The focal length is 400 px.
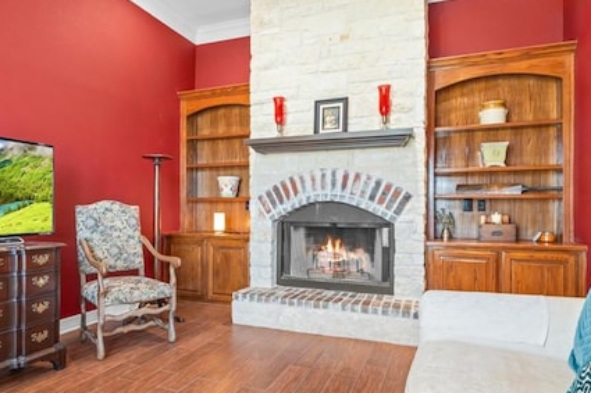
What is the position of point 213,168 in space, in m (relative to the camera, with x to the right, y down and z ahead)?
(-1.00, -0.33, 4.78)

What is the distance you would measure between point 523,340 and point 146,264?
11.3 feet

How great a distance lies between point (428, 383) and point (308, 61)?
306 centimetres

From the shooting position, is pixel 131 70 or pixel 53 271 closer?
pixel 53 271

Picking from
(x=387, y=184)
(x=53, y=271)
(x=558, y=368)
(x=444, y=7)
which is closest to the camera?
(x=558, y=368)

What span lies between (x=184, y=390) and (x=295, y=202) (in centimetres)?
196

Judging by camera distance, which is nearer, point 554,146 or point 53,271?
point 53,271

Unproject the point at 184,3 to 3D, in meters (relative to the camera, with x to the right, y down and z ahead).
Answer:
(-1.20, -2.07, 4.30)

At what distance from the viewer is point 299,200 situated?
12.1 feet

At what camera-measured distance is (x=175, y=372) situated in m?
2.39

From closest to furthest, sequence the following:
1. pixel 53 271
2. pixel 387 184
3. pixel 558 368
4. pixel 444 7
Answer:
pixel 558 368 → pixel 53 271 → pixel 387 184 → pixel 444 7

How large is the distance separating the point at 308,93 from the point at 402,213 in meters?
1.37

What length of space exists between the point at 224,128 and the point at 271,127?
3.77 ft

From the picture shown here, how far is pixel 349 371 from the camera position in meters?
2.48

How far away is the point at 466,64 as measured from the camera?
3663 millimetres

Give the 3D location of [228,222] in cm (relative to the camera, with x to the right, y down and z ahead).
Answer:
(-79, 31, 465)

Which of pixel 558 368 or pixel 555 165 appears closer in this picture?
pixel 558 368

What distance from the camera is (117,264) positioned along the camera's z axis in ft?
10.3

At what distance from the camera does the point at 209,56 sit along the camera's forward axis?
491 centimetres

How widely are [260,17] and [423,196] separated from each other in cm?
228

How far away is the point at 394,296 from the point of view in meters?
3.40

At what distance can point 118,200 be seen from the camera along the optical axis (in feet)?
12.2

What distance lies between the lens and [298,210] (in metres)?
3.76
